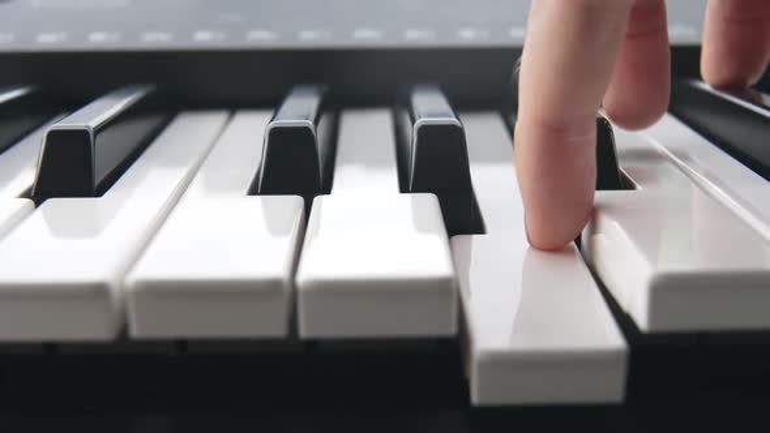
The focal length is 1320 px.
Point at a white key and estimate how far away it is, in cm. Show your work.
Location: (527, 298)
Edges: (462, 115), (567, 402)
Apparent size = sqrt((567 - 462)^2 + (402 - 115)^2) = 306 px
Actual size ≈ 5.3 cm
Distance from the camera = focal length * actual size / apparent size = 1320 * 5.3 / 306 = 22.9 cm
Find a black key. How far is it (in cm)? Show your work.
Location: (436, 155)
Edges: (413, 89), (462, 232)
Apparent size = sqrt((462 - 413)^2 + (232 - 89)^2) = 151 px
Actual size ≈ 3.2 cm
Distance from the camera = focal length * actual size / apparent size = 1320 * 3.2 / 151 = 28.0 cm
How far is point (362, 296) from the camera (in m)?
0.22
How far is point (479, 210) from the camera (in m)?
0.28
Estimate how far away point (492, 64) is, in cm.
35.2
